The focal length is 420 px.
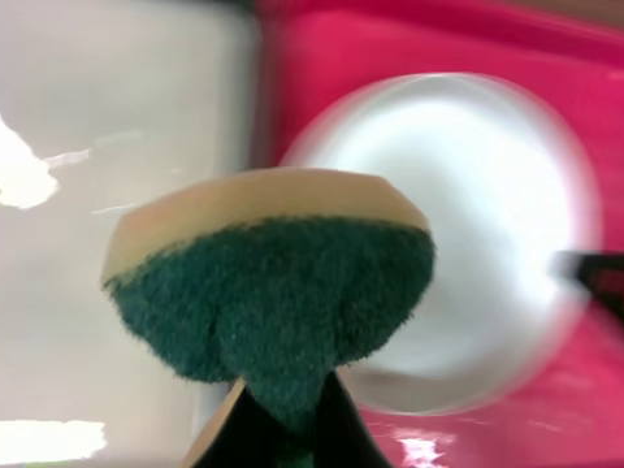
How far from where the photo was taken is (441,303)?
0.863ft

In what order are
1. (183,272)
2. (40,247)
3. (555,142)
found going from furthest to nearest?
(555,142) > (40,247) > (183,272)

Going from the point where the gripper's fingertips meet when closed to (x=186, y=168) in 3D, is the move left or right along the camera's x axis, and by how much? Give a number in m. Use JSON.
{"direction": "left", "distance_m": 0.059}

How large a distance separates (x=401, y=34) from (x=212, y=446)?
9.33 inches

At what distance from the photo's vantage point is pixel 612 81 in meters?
0.286

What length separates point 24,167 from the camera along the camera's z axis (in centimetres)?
19.1

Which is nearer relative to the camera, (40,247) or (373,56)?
(40,247)

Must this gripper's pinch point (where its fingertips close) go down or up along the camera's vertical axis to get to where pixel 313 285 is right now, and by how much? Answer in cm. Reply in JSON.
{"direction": "up", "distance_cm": 2.6}

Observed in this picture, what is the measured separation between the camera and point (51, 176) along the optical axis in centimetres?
19.4

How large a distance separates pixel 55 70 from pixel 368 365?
0.226 meters

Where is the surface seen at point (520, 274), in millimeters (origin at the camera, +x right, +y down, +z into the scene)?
(135, 27, 277)

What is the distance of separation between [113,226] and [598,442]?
1.203 ft

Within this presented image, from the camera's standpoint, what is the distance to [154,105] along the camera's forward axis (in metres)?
0.203

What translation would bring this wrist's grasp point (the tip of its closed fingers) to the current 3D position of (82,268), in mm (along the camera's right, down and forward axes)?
(-108, -17, 107)

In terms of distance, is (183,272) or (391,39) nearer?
(183,272)

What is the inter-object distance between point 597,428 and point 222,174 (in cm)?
32.5

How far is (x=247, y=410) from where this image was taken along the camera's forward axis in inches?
2.76

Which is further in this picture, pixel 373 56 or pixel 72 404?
pixel 373 56

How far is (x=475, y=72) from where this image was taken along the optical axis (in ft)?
0.833

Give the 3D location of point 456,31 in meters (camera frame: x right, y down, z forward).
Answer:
(0.083, -0.117, 0.245)

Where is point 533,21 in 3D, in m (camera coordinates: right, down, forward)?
(0.136, -0.131, 0.263)

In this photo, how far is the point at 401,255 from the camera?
7.0 cm

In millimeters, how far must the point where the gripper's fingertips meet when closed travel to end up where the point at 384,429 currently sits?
193

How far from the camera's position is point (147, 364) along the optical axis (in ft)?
0.708

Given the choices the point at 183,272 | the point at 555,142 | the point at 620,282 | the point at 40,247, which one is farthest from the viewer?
the point at 555,142

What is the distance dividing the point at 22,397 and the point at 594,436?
0.376 metres

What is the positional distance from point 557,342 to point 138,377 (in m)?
0.271
